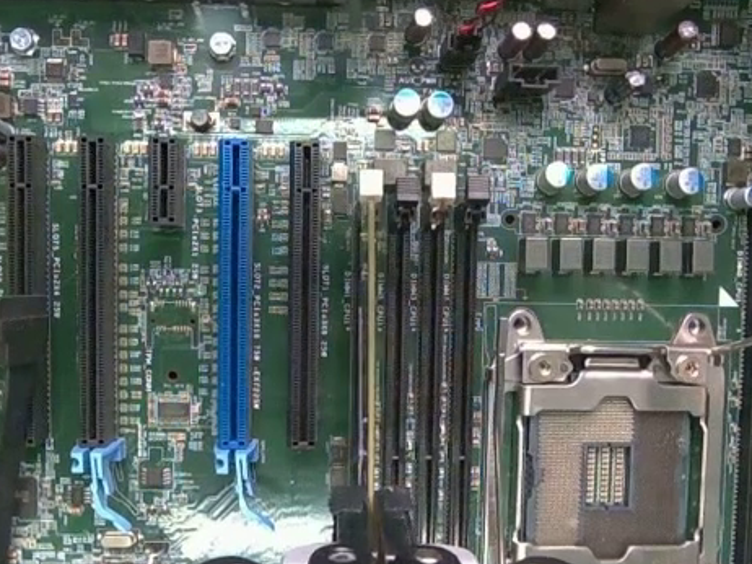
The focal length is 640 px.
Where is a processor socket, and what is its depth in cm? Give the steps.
Pixel: (612, 429)
Endpoints: (506, 458), (723, 460)
Apparent span = sqrt((723 - 506)^2 + (460 - 458)^2) = 217 px
Real span ≈ 7.0 cm
Depth = focal length * real span / apparent span = 640 * 7.0 / 217 = 20.6 cm
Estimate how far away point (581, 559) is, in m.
0.199
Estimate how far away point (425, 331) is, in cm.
19.7
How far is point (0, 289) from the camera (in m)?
0.192
